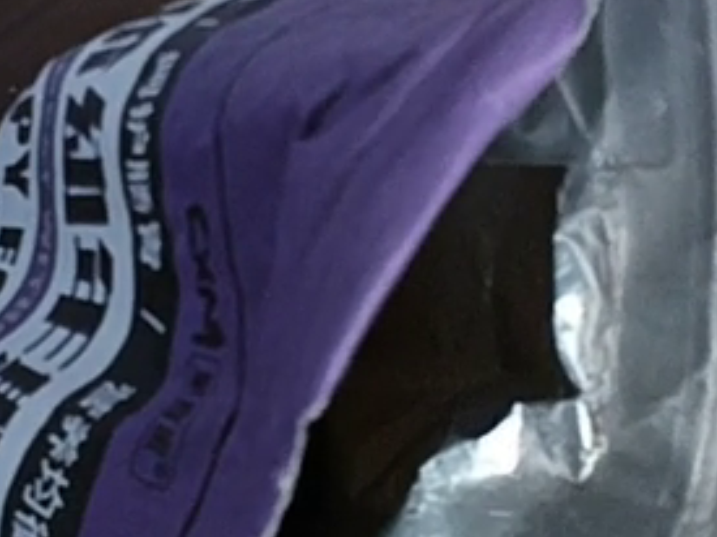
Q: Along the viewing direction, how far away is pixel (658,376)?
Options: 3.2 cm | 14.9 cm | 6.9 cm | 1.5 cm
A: 14.9 cm
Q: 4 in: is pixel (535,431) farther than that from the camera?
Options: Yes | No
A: Yes
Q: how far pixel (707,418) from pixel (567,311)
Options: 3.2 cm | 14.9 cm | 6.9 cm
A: 3.2 cm
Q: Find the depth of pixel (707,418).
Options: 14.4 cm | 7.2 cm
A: 14.4 cm
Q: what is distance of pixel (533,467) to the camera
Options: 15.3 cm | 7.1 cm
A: 15.3 cm
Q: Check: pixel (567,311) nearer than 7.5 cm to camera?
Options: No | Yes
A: No
